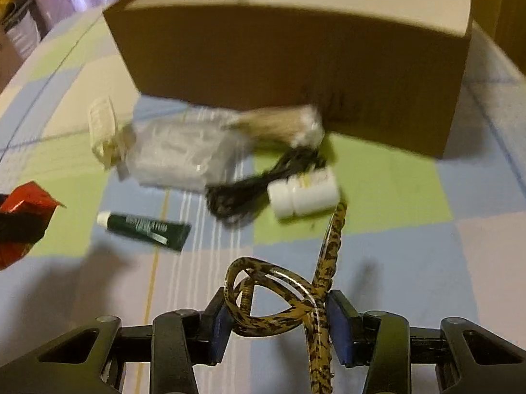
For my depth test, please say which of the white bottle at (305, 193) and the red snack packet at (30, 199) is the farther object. The white bottle
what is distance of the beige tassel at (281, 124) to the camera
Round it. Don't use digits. Eleven inches
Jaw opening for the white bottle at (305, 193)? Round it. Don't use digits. One inch
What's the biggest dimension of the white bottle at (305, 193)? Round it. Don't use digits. Two inches
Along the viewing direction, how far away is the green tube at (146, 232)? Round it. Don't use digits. Ten inches
